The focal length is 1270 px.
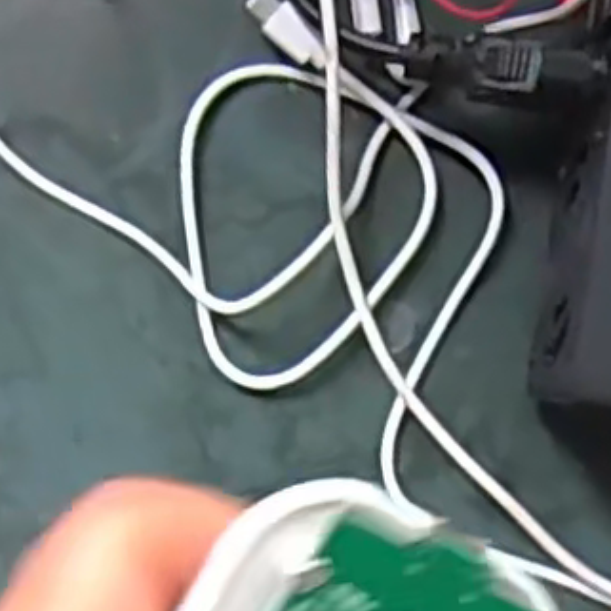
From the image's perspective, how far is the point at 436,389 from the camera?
1.162 feet

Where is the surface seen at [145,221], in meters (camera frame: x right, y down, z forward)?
(-0.045, -0.024, 0.358)

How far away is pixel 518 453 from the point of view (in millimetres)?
355

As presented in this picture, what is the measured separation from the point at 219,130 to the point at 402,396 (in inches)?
3.60

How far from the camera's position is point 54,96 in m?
0.363

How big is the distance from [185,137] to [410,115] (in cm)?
6.3

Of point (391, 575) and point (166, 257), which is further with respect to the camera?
point (166, 257)

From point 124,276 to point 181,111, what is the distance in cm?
5.0

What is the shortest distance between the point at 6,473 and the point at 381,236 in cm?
12.5

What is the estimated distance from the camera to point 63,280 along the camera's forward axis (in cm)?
36.0

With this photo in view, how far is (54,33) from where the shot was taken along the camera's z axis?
36.5 cm

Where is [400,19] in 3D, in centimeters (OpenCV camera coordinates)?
(2.7, -8.1, 35.8)

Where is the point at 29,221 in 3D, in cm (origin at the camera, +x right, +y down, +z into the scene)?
(-7.8, -2.4, 36.1)

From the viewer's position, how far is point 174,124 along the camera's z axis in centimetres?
36.0

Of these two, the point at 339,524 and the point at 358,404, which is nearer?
the point at 339,524

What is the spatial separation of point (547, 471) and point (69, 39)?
0.599ft

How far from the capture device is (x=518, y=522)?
0.347 meters

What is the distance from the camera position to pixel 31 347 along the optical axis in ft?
1.183

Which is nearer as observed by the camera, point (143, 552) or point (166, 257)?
point (143, 552)

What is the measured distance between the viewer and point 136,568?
156 millimetres
